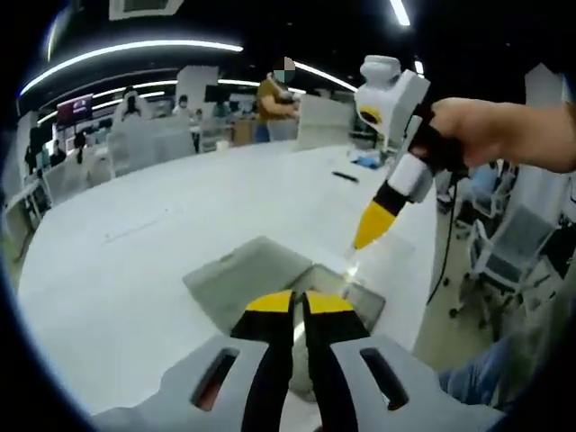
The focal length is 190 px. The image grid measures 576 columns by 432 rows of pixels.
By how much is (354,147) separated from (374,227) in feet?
5.215

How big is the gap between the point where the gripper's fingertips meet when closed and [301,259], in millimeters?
169

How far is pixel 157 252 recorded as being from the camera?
0.993ft

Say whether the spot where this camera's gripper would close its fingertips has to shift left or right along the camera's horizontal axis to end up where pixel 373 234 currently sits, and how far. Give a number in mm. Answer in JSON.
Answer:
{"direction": "right", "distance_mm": 71}

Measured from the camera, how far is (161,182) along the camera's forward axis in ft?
1.998

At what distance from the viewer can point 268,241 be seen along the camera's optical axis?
33.6cm

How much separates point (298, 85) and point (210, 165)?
4.658 meters

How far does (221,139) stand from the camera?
108.10 inches

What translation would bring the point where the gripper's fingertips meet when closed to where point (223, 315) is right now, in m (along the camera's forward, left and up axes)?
(0.071, 0.086, -0.080)

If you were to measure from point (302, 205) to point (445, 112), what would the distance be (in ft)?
1.404

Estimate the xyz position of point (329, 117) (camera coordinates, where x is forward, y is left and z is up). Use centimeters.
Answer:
(132.1, -25.2, 69.4)

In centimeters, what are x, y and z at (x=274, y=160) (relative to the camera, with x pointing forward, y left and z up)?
(91.5, 10.6, 23.7)

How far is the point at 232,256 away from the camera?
0.295 m

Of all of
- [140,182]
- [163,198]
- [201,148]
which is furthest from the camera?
[201,148]

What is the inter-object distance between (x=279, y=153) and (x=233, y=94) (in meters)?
4.197

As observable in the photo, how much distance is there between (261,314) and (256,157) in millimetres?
968

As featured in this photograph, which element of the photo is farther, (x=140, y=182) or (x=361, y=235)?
(x=140, y=182)

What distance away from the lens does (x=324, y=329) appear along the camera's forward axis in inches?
2.64

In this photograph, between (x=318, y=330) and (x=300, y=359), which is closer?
(x=318, y=330)

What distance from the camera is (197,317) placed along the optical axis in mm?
209

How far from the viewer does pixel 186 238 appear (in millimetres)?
356

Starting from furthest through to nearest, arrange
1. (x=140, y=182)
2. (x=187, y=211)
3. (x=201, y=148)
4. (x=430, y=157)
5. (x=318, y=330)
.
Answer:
(x=201, y=148)
(x=140, y=182)
(x=187, y=211)
(x=430, y=157)
(x=318, y=330)

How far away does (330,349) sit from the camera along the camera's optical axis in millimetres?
54

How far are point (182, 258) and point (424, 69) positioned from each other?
4.995 meters

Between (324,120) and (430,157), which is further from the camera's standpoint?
(324,120)

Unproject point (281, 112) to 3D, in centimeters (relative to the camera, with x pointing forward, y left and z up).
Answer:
(134.7, 11.9, 74.2)

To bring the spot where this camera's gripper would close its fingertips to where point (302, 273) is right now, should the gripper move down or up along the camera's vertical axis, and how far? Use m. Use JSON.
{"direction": "down", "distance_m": 0.038}
